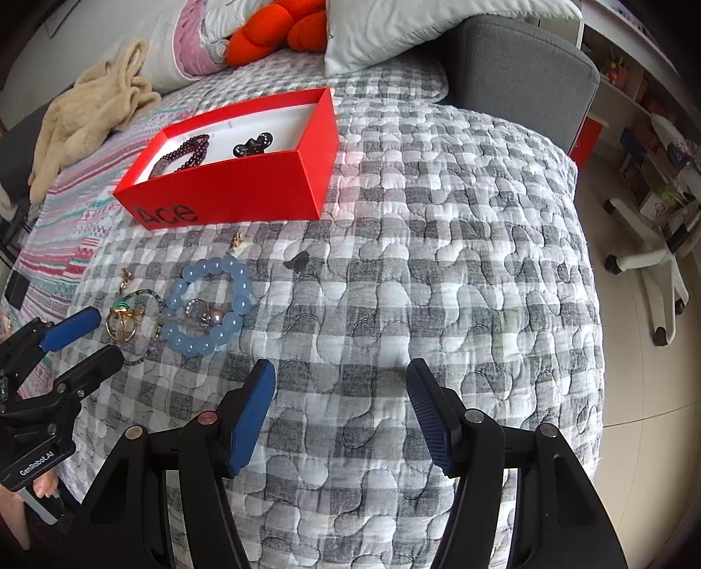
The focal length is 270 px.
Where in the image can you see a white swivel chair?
(657, 263)

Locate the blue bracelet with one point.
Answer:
(206, 307)

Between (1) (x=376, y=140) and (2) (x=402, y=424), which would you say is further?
(1) (x=376, y=140)

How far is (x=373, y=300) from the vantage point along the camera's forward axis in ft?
0.476

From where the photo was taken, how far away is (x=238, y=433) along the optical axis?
7.1 cm

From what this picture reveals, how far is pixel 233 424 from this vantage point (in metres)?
0.073

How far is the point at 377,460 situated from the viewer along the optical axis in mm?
108

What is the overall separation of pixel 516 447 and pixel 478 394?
57mm

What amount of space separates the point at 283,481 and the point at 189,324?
4.35 inches

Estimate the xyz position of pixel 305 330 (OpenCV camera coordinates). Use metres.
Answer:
(-0.020, 0.019, 0.142)

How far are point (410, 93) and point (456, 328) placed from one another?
1.093ft

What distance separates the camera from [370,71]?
1.028 ft

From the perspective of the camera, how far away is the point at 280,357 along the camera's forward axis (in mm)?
137

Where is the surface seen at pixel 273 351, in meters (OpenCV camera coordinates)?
(-0.037, 0.030, 0.139)

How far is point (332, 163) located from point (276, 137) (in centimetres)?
5.0

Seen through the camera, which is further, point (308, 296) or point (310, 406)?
point (308, 296)

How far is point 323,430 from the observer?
118 mm

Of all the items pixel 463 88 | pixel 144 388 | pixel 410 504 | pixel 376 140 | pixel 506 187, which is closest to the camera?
pixel 410 504

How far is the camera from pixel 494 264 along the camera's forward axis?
145mm
